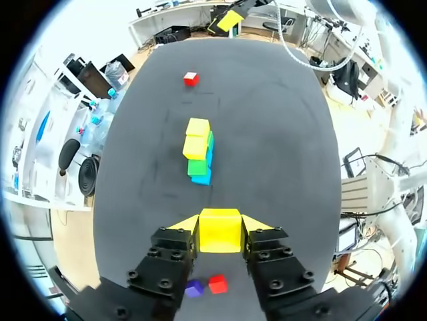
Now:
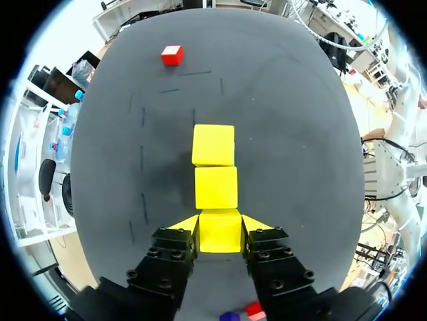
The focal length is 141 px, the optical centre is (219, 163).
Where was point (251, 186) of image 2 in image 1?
[227, 168]
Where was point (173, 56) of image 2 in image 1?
[191, 80]
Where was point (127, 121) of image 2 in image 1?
[155, 118]
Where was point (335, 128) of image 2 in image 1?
[309, 138]
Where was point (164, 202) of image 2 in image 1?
[169, 171]
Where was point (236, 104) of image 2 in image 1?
[227, 116]
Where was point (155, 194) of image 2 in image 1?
[164, 164]
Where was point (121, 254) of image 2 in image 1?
[126, 207]
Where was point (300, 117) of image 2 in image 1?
[274, 127]
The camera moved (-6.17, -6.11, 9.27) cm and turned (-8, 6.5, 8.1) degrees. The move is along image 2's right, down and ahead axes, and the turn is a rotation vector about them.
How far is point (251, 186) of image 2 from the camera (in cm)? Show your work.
Match in image 1: (227, 168)
Lens distortion: small
With the camera's turn undone = (227, 168) rotated by (8, -6.5, -8.1) degrees = (210, 148)
Disparity in x = 210 - 251 = -41 px
Pixels from centre = 210 - 219 = -9 px
Depth = (focal length * move right - pixels from centre * move ahead) / disparity = (141 * (-6.17) - (-9) * 9.27) / (-41) = (-869.97 - (-83.43)) / (-41) = -786.54 / (-41) = 19.2 cm
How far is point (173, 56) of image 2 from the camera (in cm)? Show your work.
Match in image 1: (191, 80)
Lens distortion: too large to triangulate
Depth by eye: about 18.4 cm
